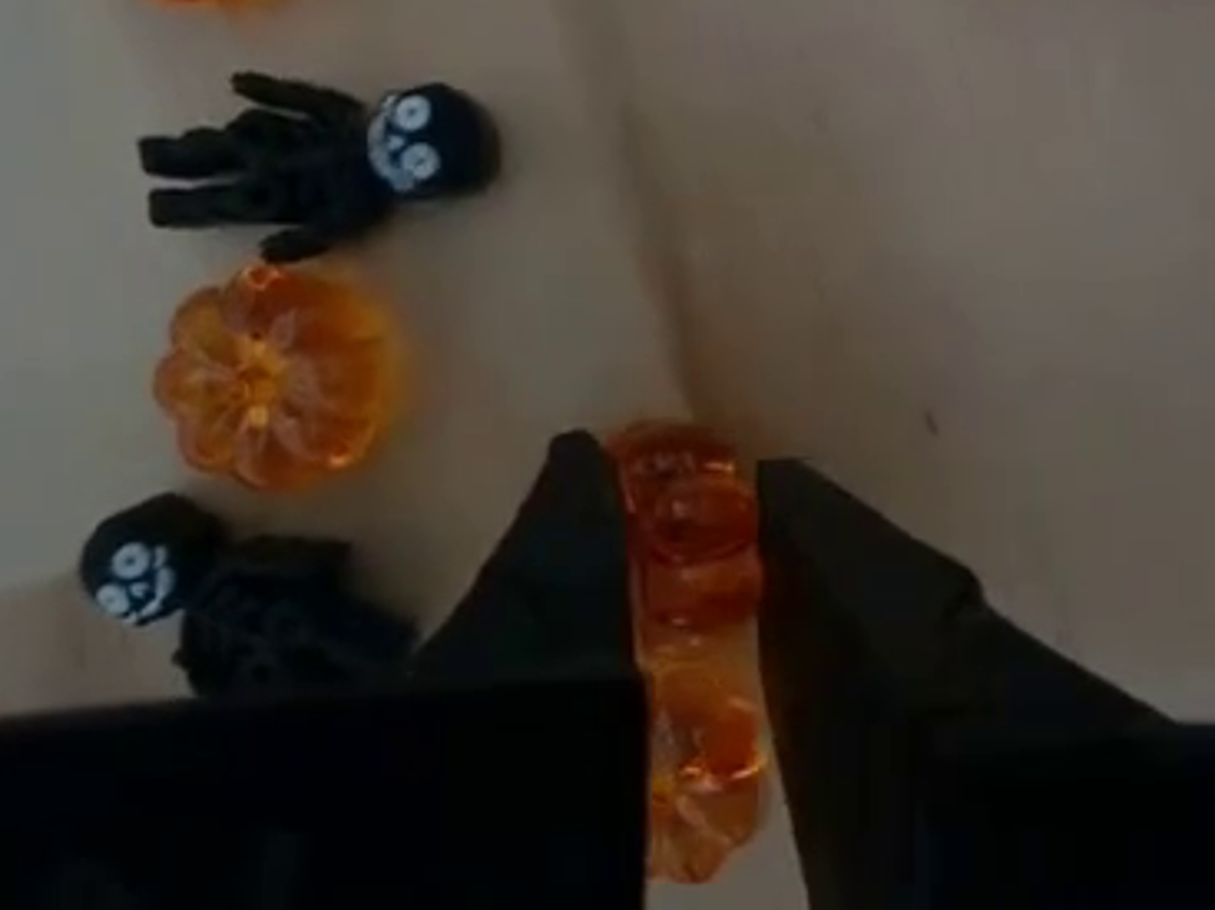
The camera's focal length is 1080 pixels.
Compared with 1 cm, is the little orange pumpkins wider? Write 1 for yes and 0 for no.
1
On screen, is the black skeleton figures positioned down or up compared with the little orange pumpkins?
Up.
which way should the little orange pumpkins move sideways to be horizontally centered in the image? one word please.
Right.
